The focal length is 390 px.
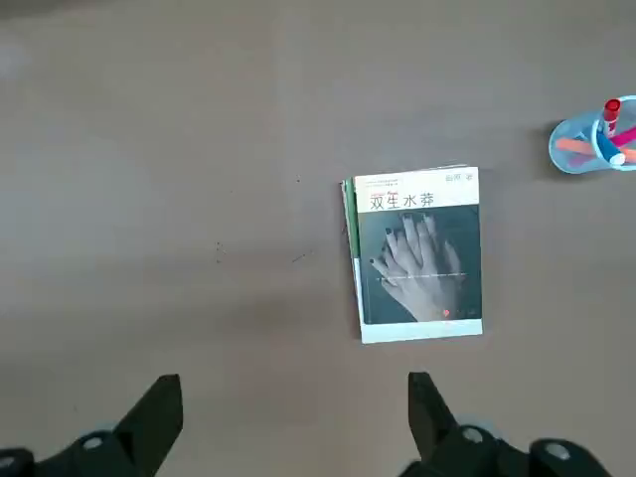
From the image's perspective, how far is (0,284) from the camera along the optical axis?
608 mm

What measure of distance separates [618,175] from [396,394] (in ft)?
1.540

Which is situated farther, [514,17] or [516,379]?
[516,379]

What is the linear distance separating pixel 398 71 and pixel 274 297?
1.269 ft

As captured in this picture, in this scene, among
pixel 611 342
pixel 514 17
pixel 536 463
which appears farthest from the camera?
pixel 611 342

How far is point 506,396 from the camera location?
0.599 m

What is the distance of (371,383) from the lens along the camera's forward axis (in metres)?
0.605

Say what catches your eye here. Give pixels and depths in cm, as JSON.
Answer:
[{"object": "green-and-white book", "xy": [352, 222], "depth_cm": 54.7}]

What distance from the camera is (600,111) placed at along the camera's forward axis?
1.586 ft

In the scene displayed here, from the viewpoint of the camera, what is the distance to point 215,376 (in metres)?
0.611

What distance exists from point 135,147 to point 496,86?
546 mm

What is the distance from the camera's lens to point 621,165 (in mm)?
479

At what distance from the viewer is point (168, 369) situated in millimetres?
613

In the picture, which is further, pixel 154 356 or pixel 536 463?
pixel 154 356

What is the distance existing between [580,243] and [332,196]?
382 millimetres

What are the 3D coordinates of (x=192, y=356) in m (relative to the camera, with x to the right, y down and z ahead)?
(-0.202, 0.185, 0.609)

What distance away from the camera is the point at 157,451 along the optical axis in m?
0.121

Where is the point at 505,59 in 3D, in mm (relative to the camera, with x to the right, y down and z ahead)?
(271, -264, 555)
